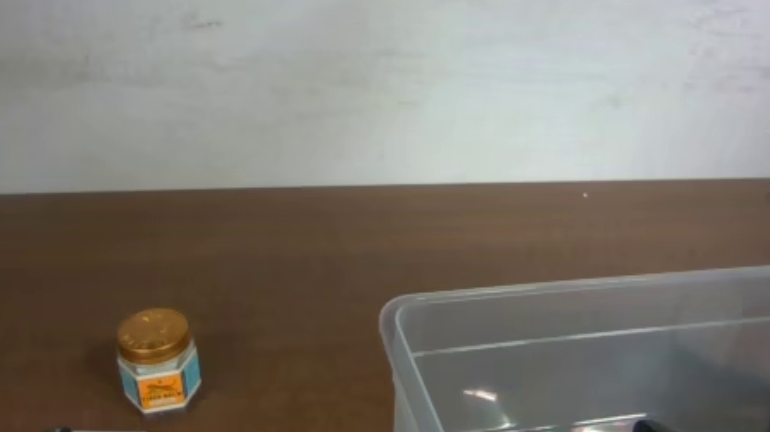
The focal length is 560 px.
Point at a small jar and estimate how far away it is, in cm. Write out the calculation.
Position in the image: (159, 358)
Edge pixels: (149, 311), (166, 411)
Span in pixels = √((166 − 149)² + (411 − 311)²) = 101 px
Actual span ≈ 5.8 cm
Distance from the camera = focal length × actual span ÷ span in pixels = 560 × 5.8 ÷ 101 = 32.2 cm
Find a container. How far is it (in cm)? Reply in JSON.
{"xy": [534, 365], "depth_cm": 29.6}
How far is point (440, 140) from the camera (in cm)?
62.8
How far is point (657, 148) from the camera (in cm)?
67.4
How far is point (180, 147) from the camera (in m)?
0.585
